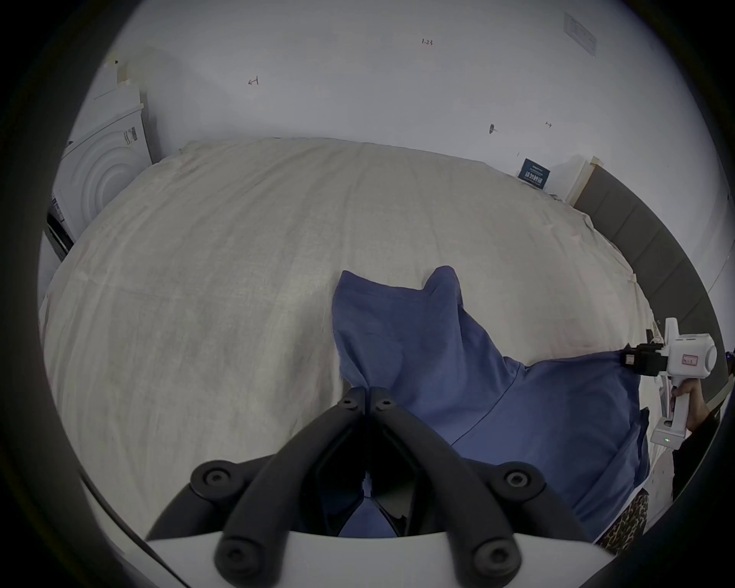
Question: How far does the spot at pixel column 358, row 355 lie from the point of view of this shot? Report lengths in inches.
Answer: approx. 7.0in

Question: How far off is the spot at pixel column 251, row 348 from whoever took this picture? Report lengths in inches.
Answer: approx. 7.0in

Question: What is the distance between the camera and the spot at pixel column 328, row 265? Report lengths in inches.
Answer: approx. 9.7in

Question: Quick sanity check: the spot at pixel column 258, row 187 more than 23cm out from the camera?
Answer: yes

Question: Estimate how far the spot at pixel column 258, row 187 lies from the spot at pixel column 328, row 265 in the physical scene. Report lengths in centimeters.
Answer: approx. 26.1cm

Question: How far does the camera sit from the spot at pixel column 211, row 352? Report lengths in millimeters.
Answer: approx. 167mm

